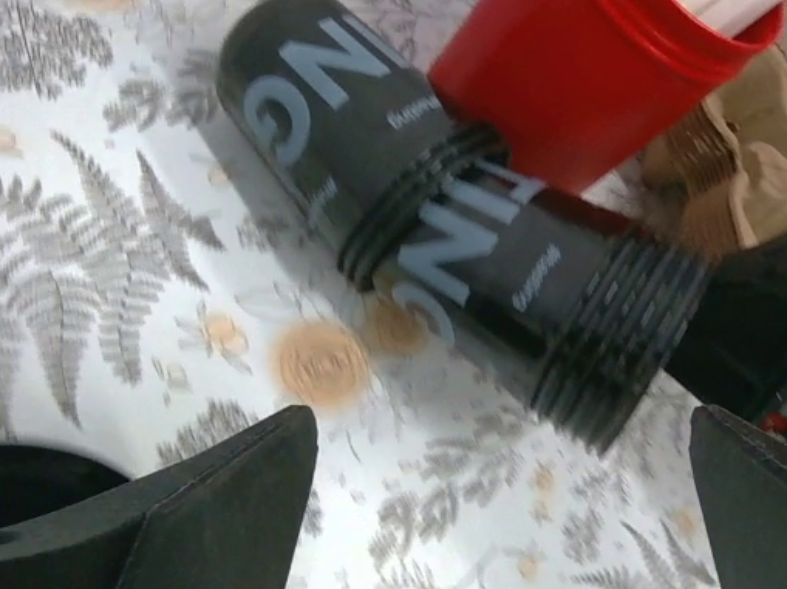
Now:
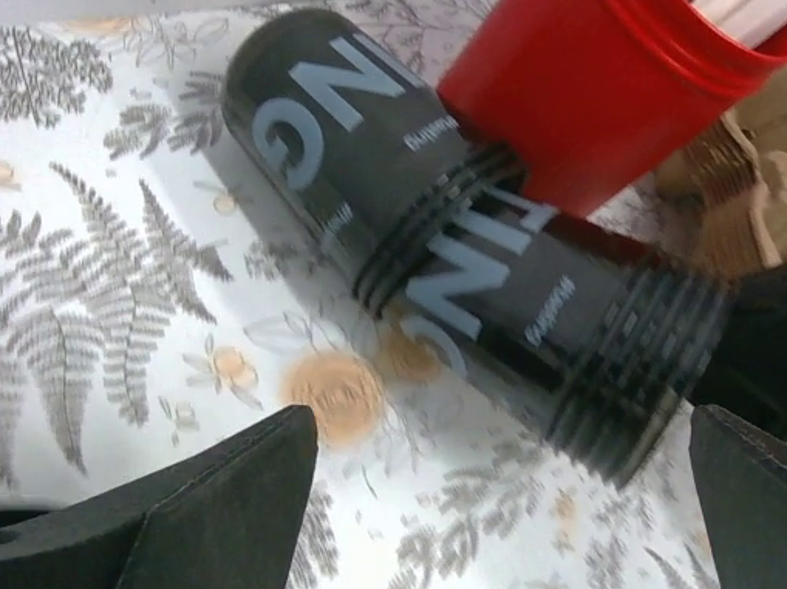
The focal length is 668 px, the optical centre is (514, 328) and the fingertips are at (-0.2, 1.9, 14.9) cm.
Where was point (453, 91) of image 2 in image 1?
[443, 76]
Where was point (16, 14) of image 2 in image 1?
out of view
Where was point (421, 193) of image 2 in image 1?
[404, 168]
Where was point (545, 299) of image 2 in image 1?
[531, 267]
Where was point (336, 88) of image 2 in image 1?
[323, 68]
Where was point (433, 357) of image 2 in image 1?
[421, 327]
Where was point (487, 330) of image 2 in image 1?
[475, 297]
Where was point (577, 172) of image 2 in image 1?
[563, 153]
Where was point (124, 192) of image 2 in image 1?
[122, 162]
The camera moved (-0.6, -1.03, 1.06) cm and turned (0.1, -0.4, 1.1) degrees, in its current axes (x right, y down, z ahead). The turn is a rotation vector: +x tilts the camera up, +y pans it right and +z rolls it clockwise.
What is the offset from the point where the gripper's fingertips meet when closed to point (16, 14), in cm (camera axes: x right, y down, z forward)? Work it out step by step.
Match in image 1: out of view, so can't triangulate
Depth ≈ 25.4 cm
Right of the camera ≈ -19.3 cm
Down from the camera ≈ -12.1 cm
From the fingertips = (right, down, depth) − fingertips = (-19.3, -12.1, 25.4) − (-0.2, 1.9, 14.9) = (-19.1, -14.0, 10.5) cm
Would closing now pinch that exact spot? no
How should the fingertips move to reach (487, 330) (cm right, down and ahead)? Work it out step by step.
Match in image 1: (475, 297)
Lens distortion: small
With the camera's turn undone = (475, 297) rotated by (-0.1, 0.4, -1.1) degrees = (479, 299)
Shift in y = 299 − 330 = -31 px
Pixels from centre = 299 − 328 = -29 px
Depth = (focal length × move down − pixels from centre × move ahead) ÷ shift = (668 × (-1.03) − (-29) × 1.06) ÷ (-31) = (-688.04 − (-30.74)) ÷ (-31) = -657.3 ÷ (-31) = 21.2 cm
Right of the camera = (x − centre x) × depth ÷ focal length = (487 − 514) × 21.2 ÷ 668 = -0.9 cm
Down from the camera = (y − centre y) × depth ÷ focal length = (330 − 328) × 21.2 ÷ 668 = 0.1 cm
From the fingertips = (right, down, depth) − fingertips = (-0.9, 0.1, 21.2) − (-0.2, 1.9, 14.9) = (-0.7, -1.8, 6.3) cm
Would closing now pinch that exact spot? no
